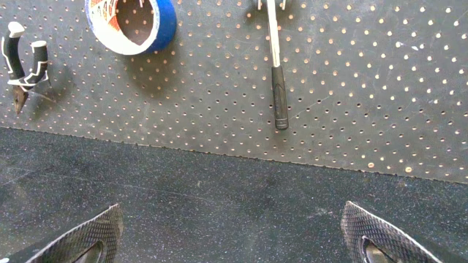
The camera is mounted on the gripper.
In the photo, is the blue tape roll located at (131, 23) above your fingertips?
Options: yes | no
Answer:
yes
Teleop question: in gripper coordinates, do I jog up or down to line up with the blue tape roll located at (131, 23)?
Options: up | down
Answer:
up
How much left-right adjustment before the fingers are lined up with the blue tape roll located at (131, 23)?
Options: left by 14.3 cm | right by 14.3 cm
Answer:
left by 14.3 cm
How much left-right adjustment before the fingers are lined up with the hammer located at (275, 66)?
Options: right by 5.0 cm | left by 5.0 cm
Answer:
right by 5.0 cm
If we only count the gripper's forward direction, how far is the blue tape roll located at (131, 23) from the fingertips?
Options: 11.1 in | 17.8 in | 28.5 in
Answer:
11.1 in
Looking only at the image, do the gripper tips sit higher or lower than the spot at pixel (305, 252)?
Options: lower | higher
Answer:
higher
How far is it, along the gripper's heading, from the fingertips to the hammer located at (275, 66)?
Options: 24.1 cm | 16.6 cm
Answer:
24.1 cm
